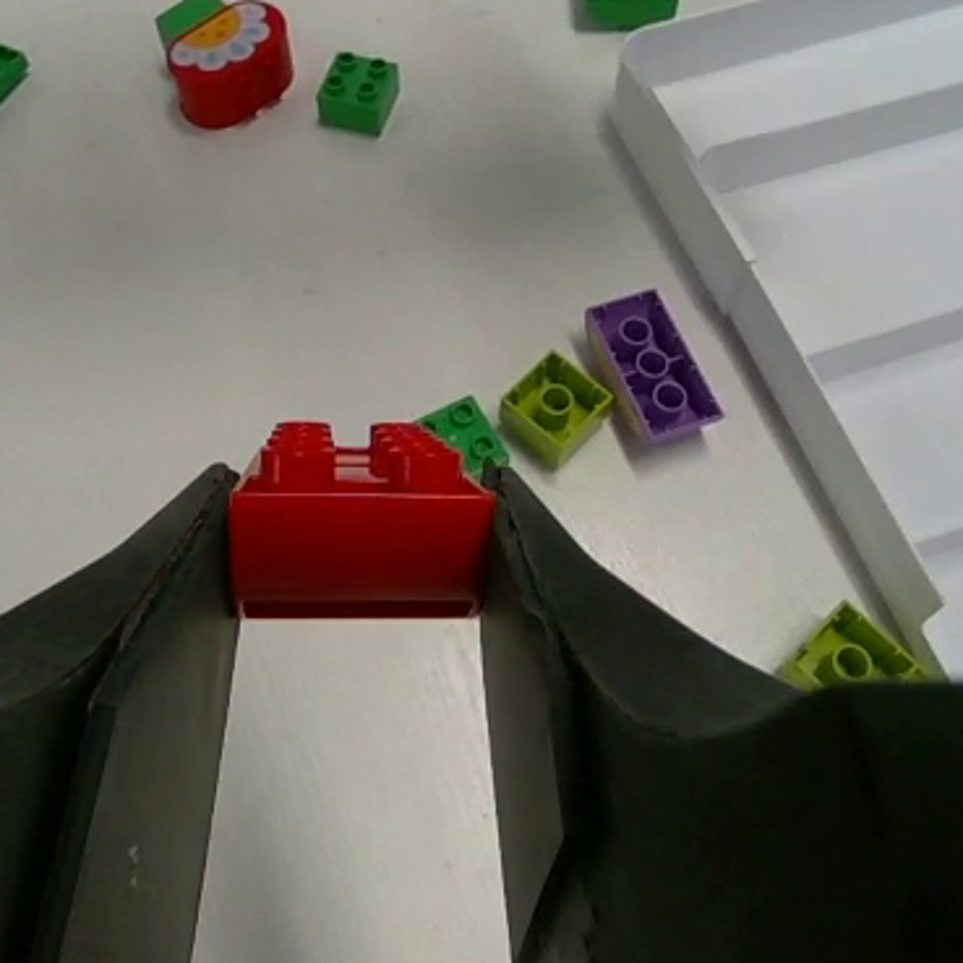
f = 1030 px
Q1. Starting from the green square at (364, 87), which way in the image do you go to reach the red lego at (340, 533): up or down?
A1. Down

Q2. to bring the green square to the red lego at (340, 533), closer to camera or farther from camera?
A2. Closer

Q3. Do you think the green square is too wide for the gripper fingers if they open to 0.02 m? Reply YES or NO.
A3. YES

